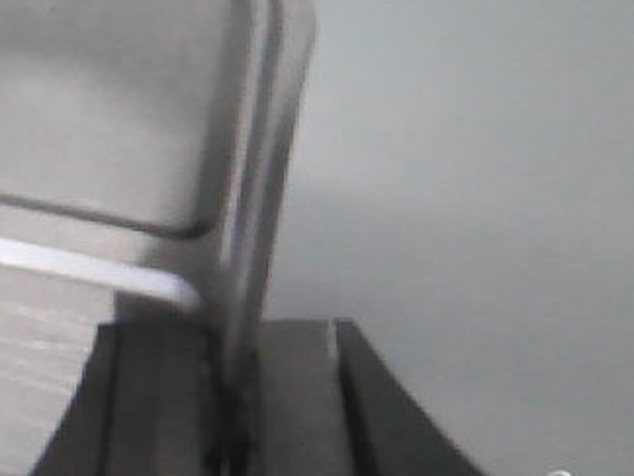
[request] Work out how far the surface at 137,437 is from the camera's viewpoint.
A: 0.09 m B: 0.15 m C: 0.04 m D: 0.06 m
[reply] A
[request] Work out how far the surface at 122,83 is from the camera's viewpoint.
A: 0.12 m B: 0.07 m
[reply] A
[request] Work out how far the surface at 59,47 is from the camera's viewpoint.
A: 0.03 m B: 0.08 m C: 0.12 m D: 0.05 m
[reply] C
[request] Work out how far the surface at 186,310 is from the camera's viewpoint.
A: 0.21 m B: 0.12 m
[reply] B
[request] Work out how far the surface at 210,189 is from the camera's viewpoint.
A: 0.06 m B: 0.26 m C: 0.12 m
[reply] C
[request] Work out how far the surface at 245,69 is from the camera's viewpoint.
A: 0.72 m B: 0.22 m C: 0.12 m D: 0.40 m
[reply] C
